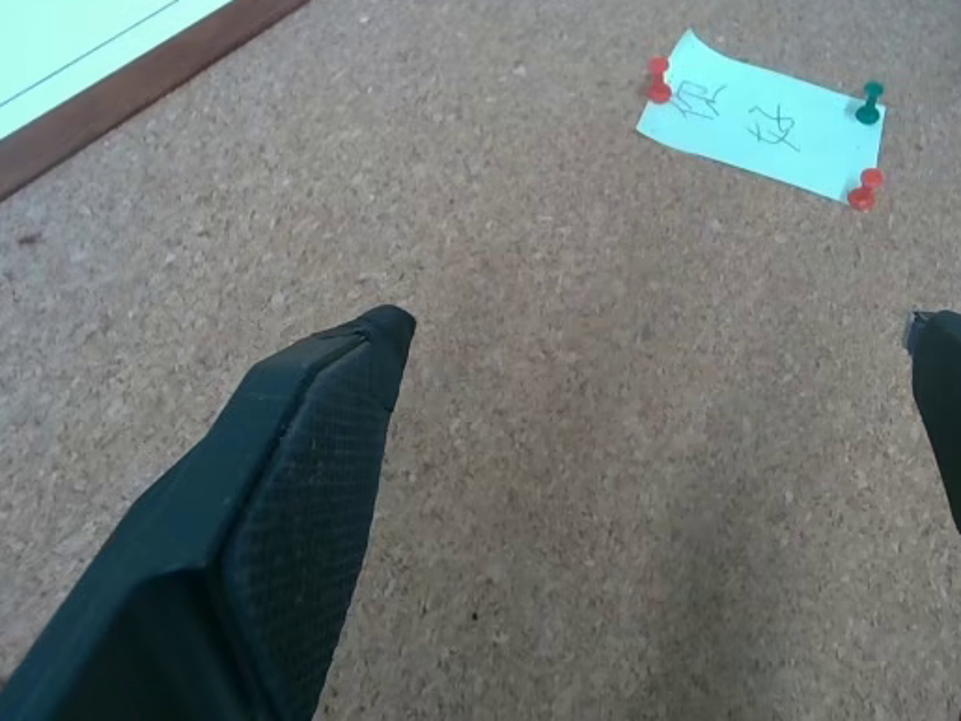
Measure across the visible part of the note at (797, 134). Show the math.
Real span ≈ 7.3 cm
Endpoints: (667, 83), (876, 165)
Apparent span = √((876 - 667)² + (165 - 83)²) = 225 px
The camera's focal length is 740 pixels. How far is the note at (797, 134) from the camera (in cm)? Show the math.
Distance = focal length × real span / apparent span = 740 × 7.3 / 225 = 24.0 cm
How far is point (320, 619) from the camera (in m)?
0.074
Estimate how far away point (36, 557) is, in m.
0.147
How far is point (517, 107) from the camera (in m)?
0.235
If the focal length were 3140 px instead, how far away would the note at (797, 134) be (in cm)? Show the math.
Distance = focal length × real span / apparent span = 3140 × 7.3 / 225 = 101.9 cm
